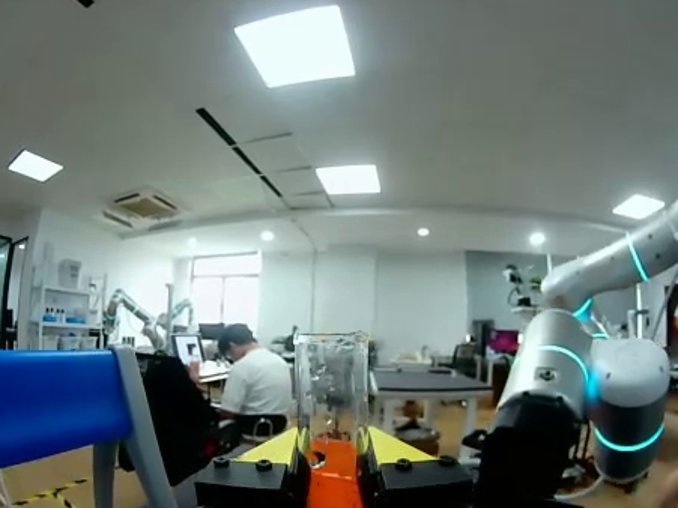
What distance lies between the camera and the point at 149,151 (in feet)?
8.189

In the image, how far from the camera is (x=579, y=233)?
12.425ft

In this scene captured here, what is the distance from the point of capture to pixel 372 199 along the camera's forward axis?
3804 millimetres

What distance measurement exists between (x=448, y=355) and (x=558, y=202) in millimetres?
2935

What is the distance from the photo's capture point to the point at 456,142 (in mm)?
2530

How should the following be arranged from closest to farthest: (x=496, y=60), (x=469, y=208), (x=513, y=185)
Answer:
(x=496, y=60)
(x=513, y=185)
(x=469, y=208)

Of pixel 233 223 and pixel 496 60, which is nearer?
pixel 496 60

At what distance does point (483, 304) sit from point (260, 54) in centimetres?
486.0

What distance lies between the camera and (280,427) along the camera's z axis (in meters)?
1.577

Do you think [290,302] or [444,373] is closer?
[444,373]

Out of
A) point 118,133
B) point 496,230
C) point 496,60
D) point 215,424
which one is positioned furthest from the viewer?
point 496,230

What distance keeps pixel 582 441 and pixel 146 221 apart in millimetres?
6067

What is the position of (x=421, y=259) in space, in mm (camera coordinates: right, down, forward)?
(1390, 65, 5280)

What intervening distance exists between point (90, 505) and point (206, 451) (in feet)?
3.293

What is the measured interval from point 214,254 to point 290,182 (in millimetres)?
3034

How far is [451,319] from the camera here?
495.0cm

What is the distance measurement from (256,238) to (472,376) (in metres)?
3.932

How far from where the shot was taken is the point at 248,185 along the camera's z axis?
341.9 centimetres

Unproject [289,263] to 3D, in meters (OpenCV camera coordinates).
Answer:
(-0.854, 0.162, 5.493)

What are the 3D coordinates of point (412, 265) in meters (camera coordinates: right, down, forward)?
(1.231, 0.170, 5.265)

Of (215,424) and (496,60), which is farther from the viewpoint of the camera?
(496,60)

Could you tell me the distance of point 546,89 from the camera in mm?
1668

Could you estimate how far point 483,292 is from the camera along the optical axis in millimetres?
5025
